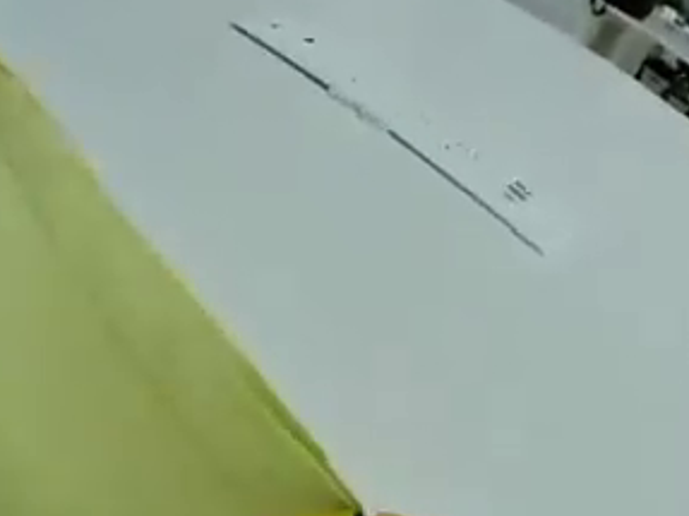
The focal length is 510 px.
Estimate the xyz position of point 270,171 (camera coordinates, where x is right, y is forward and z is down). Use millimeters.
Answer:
(-36, 243, -42)

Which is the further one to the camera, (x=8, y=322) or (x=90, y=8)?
(x=90, y=8)

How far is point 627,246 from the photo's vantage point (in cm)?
28.9

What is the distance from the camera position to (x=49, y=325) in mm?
147

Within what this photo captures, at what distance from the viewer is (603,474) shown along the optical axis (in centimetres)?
16.6

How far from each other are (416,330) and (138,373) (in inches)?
4.12

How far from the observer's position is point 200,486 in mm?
128

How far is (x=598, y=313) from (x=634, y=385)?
0.04 meters

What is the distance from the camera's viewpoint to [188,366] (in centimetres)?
15.4

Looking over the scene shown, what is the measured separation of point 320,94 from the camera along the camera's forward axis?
0.31 meters

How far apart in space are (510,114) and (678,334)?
0.707ft

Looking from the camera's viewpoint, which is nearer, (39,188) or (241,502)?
(241,502)

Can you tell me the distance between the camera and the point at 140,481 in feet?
0.40

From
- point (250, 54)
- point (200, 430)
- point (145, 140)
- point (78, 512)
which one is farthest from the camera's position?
point (250, 54)

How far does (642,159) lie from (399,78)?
0.793 ft

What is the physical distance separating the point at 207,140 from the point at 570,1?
2038 millimetres

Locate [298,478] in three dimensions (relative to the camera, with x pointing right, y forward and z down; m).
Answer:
(-0.013, 0.135, 0.063)

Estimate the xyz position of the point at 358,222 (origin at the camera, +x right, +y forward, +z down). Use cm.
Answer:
(0.7, 23.2, -1.6)

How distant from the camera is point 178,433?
0.449 ft

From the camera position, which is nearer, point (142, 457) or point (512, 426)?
point (142, 457)

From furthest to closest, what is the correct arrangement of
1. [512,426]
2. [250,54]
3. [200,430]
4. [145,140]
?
[250,54], [145,140], [512,426], [200,430]

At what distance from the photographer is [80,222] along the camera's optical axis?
18.3cm
